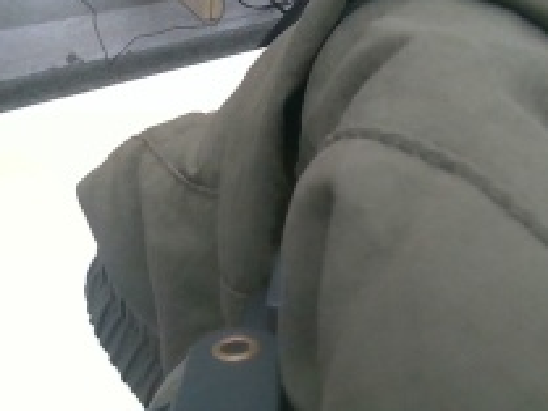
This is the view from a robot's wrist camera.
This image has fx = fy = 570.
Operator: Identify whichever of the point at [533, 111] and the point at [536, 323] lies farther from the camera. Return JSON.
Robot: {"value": "point at [533, 111]"}
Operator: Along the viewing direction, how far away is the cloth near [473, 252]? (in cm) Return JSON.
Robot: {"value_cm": 6.3}
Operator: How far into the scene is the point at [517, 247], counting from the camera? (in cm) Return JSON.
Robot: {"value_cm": 6.3}
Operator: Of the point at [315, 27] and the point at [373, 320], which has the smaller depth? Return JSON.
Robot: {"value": "point at [373, 320]"}
